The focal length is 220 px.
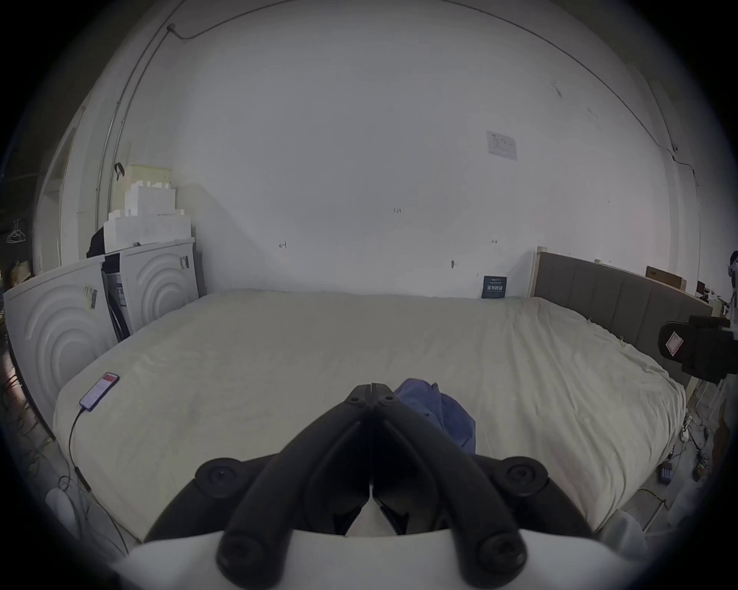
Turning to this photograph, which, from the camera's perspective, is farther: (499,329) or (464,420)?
(499,329)

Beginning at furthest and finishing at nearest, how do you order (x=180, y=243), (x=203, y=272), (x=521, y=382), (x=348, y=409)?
(x=203, y=272) → (x=180, y=243) → (x=521, y=382) → (x=348, y=409)

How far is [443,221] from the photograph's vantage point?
1144 millimetres

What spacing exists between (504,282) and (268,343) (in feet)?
4.421

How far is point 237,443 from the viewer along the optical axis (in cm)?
27.3

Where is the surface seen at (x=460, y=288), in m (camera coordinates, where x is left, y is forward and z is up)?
(-0.550, 1.246, 0.045)

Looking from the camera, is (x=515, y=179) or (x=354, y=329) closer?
(x=354, y=329)

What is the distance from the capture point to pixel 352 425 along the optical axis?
0.077 meters

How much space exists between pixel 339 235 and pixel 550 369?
3.674 ft

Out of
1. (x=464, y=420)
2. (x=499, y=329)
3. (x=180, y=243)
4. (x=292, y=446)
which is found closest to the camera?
(x=292, y=446)

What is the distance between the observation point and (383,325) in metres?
0.767

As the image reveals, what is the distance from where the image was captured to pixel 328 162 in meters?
1.056

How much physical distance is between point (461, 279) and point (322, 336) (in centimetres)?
91.8

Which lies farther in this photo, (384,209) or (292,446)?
(384,209)

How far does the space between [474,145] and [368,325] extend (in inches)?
47.69

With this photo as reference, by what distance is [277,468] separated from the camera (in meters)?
0.049

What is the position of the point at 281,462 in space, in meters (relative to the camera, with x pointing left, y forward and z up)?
(0.027, 0.052, -0.052)

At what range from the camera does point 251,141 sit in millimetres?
997

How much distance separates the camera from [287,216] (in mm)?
1137

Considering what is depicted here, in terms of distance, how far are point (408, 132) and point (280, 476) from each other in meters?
1.386

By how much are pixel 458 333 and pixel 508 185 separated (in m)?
1.045

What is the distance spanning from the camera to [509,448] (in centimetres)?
26.7

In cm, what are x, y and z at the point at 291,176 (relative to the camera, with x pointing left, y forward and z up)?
(44.3, 107.4, 67.7)
